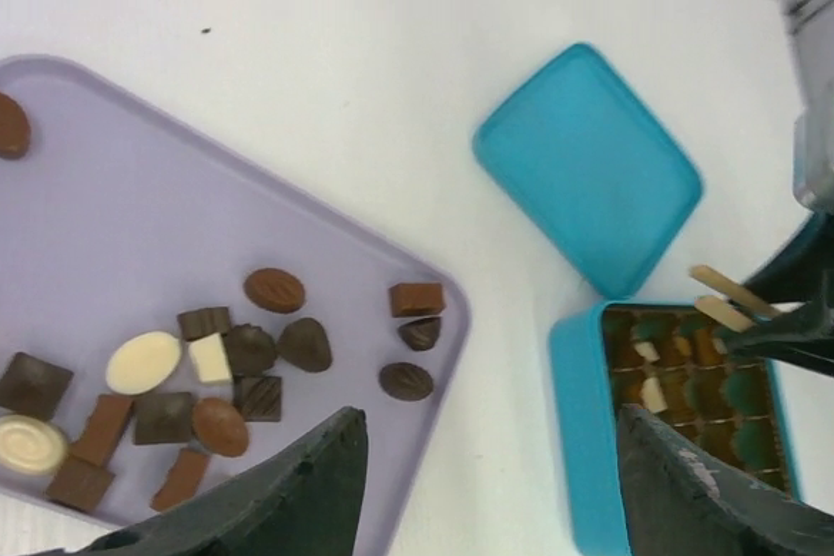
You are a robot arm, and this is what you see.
**In this wrist-cam shot, is the purple tray near x=113, y=233 on the left or the right side of the fingers? Reply in plain English.**
Easy: left.

**In this wrist-cam shot, is the teal lid near x=575, y=147 on the left or the right side of the fingers? Reply in plain English.**
Easy: right.

**In this wrist-cam shot, is the dark chocolate near x=33, y=384 on the left or the right side of the fingers? Reply in plain English.**
Easy: left.

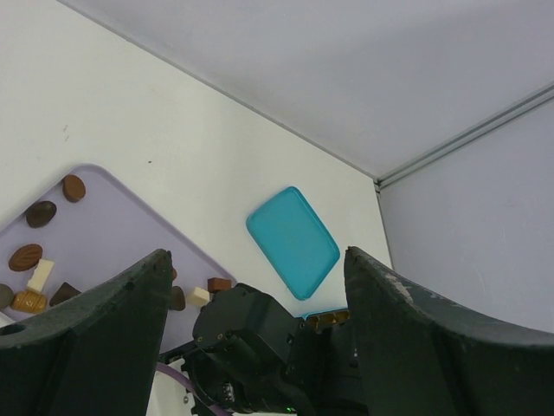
**In this wrist-cam shot, is the lilac tray near x=106, y=230 on the left or the right side of the fingers? Reply in plain English.**
Easy: left.

**In this wrist-cam shot, is the chocolate near x=41, y=212 on the left or the right side of the fingers? Reply in plain English.**
Easy: left.

